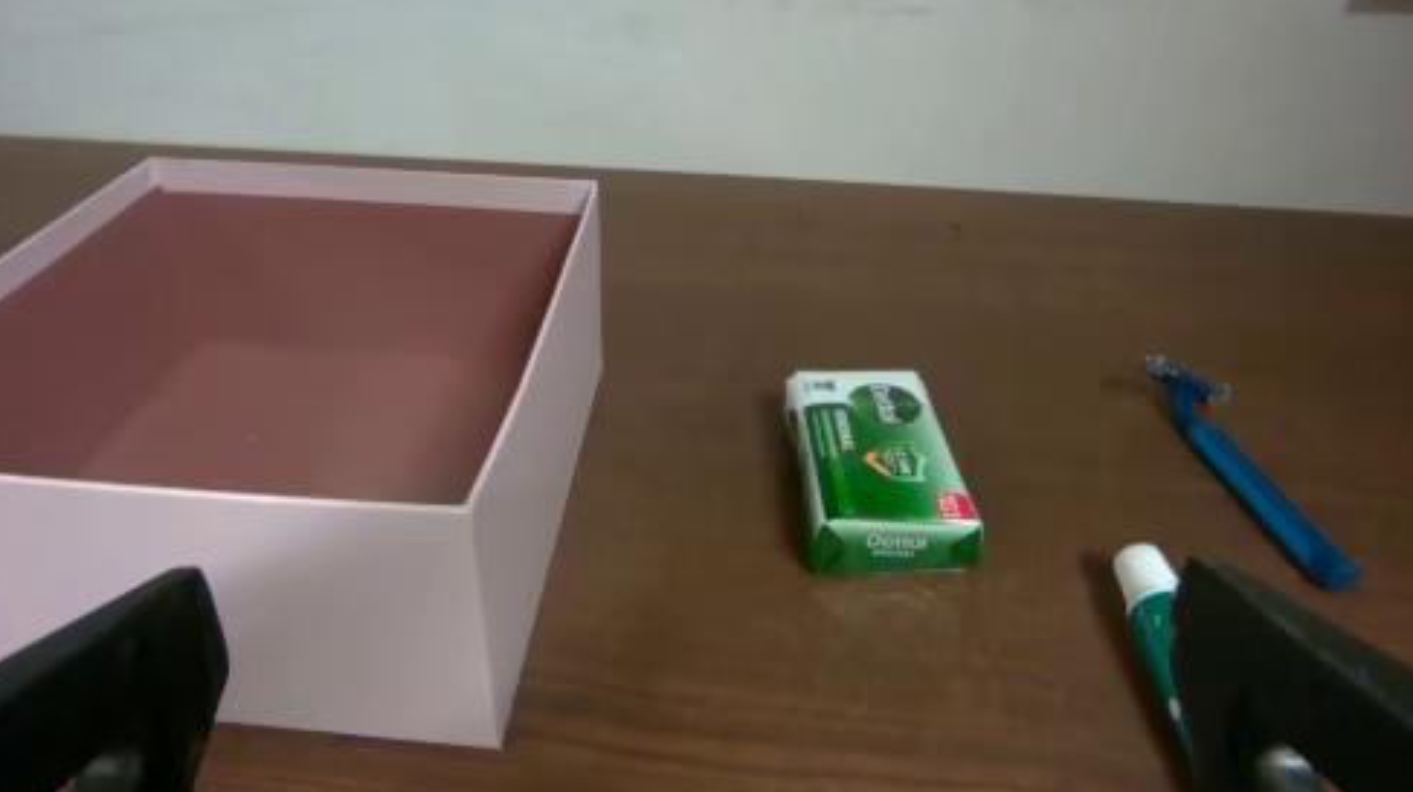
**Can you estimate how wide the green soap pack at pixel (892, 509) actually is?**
2.2 inches

